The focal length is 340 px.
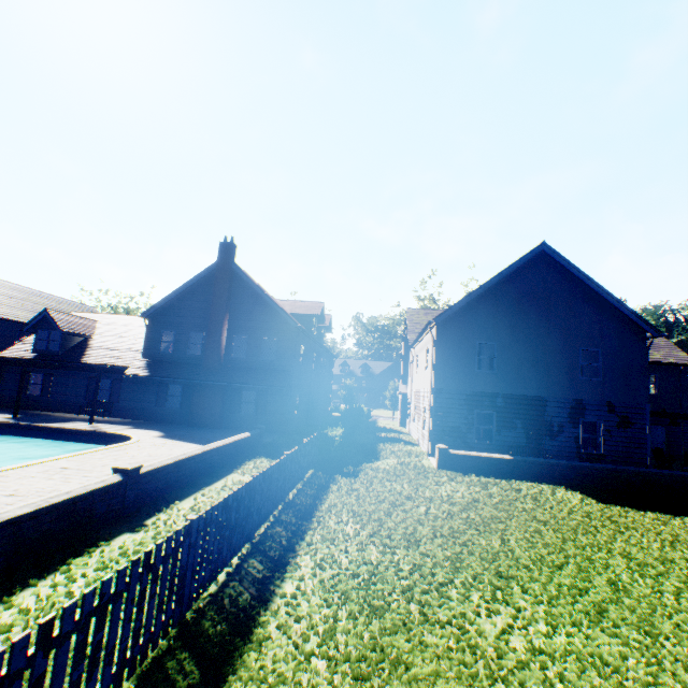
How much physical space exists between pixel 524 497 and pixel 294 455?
25.7ft

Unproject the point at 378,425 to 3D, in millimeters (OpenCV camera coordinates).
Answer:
(3088, 7174, 30406)

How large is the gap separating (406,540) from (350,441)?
42.1ft

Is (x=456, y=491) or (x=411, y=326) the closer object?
(x=456, y=491)

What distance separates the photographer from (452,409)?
17406mm

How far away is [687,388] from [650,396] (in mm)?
2658

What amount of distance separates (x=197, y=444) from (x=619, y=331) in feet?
69.8

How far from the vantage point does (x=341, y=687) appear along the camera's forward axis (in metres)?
3.67

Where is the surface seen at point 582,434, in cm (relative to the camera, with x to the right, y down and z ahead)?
(1155, 441, 1669)

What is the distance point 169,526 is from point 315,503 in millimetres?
3589

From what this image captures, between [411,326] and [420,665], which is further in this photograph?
[411,326]

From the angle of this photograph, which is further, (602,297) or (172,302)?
(172,302)

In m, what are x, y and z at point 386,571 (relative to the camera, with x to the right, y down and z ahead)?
(0.74, 3.96, 5.99)

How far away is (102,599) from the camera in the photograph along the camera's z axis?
3.06 m

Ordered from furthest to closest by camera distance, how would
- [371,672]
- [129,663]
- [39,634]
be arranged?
[371,672] > [129,663] > [39,634]

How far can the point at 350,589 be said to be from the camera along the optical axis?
5.40 meters

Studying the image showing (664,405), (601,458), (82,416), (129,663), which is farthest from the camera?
(664,405)

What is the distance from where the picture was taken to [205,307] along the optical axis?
75.8 ft

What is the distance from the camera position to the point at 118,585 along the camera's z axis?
324 cm

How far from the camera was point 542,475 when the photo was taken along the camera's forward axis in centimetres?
1427

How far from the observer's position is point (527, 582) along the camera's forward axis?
6.04m

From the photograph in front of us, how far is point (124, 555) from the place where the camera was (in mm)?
5875

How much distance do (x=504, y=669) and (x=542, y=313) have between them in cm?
1677
